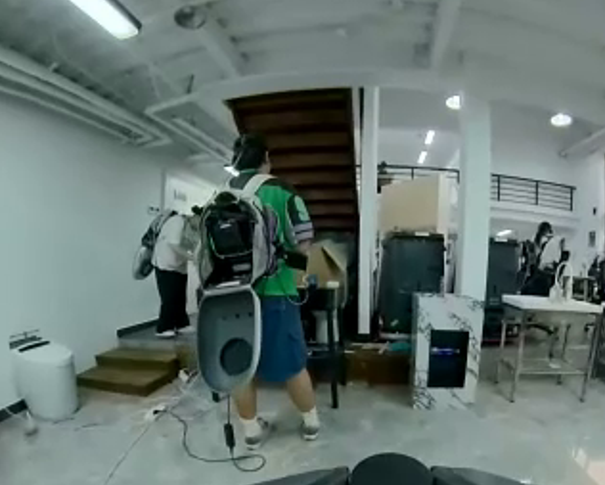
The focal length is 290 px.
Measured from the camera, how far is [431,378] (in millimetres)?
1666

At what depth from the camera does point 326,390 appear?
83.00 inches

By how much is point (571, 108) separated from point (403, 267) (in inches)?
89.44

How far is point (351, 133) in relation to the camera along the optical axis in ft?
10.629

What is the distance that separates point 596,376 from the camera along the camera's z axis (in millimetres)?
1660

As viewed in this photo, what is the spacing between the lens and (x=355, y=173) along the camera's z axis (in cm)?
366.4

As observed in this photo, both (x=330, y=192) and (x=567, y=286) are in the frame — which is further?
(x=330, y=192)

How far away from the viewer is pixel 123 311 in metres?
3.266

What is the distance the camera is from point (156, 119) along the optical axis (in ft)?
10.200

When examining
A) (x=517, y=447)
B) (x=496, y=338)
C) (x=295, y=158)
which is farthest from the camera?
(x=295, y=158)

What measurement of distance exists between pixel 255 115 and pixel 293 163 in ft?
2.302

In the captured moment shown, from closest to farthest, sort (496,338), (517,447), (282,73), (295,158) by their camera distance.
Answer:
(517,447), (496,338), (282,73), (295,158)

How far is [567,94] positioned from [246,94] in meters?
2.987

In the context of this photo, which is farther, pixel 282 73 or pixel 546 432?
pixel 282 73

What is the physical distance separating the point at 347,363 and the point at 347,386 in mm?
197

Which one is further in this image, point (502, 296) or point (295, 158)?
point (295, 158)

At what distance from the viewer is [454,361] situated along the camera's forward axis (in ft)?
5.383

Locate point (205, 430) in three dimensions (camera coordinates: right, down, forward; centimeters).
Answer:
(-69.0, 113.7, 161.8)

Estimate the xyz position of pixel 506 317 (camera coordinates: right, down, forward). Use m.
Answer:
(1.711, 0.554, 1.983)

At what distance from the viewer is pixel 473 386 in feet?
5.149

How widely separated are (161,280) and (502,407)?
360.0 cm

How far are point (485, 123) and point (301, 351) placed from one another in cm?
235.2

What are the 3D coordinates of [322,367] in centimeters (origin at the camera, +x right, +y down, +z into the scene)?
(13.7, 103.3, 228.2)
